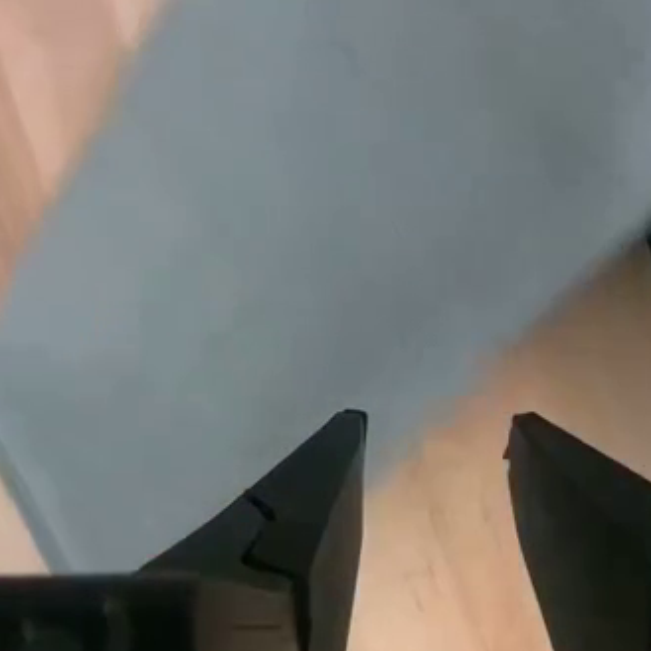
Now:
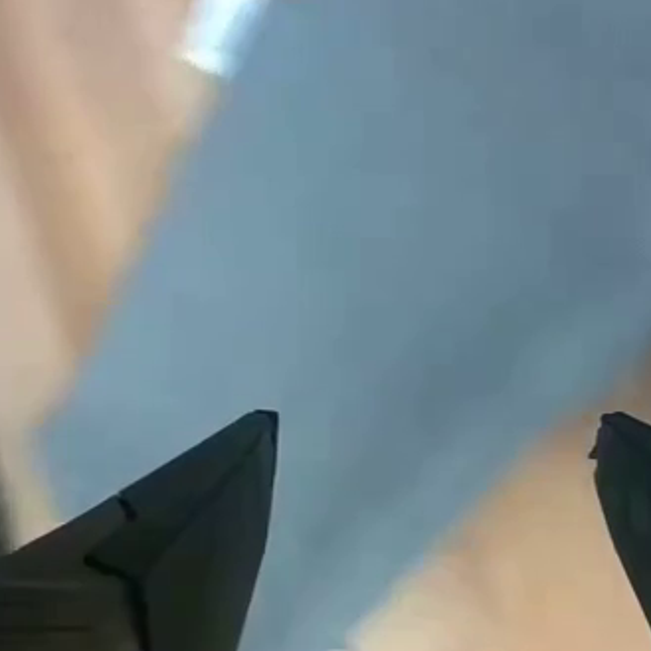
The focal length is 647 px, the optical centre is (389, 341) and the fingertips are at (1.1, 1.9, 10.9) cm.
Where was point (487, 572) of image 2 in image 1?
[435, 488]
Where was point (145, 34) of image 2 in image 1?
out of view
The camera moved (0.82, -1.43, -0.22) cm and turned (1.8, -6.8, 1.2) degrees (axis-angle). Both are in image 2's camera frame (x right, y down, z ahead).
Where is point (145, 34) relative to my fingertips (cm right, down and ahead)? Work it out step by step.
In image 1: out of view, so can't triangulate
Estimated depth ≈ 19.2 cm
Right of the camera = (x − centre x) × depth ÷ focal length = (145 − 389) × 19.2 ÷ 647 = -7.2 cm
Down from the camera = (y − centre y) × depth ÷ focal length = (34 − 341) × 19.2 ÷ 647 = -9.1 cm
From the fingertips = (right, down, depth) − fingertips = (-7.2, -9.1, 19.2) − (1.1, 1.9, 10.9) = (-8.3, -11.0, 8.3) cm
Between the fingers? no
